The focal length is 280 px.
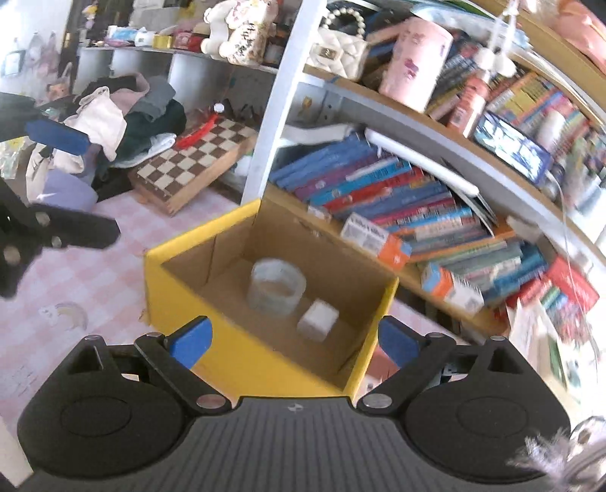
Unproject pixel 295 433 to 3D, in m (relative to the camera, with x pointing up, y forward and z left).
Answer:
(-0.033, 0.044, 0.000)

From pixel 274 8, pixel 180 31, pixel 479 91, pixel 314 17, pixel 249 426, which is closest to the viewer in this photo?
pixel 249 426

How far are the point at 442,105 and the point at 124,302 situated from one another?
0.62 meters

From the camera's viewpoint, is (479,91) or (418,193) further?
(418,193)

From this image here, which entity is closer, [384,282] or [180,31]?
[384,282]

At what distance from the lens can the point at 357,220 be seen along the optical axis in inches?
22.07

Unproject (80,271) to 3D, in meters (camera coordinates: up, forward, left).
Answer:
(-0.030, 0.333, 0.316)

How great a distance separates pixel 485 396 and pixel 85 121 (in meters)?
0.63

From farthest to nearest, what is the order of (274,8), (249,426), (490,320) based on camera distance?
(490,320) → (274,8) → (249,426)

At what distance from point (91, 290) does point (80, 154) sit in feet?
0.78

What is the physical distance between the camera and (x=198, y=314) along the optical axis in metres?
0.24

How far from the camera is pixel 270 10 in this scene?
0.43 metres

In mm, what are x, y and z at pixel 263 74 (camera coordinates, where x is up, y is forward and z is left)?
(556, 761, 93)

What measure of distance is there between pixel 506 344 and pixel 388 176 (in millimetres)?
511

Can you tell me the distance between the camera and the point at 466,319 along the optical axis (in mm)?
489

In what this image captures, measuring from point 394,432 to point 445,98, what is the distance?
570 millimetres

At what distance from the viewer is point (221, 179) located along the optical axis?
69.3 centimetres

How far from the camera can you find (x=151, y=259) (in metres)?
0.25

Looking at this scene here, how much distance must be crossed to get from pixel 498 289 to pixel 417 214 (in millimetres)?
257

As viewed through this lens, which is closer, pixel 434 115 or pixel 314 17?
pixel 314 17

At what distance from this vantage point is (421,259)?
551mm

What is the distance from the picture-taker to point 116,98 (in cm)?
48.7

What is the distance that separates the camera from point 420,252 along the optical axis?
1.827 feet
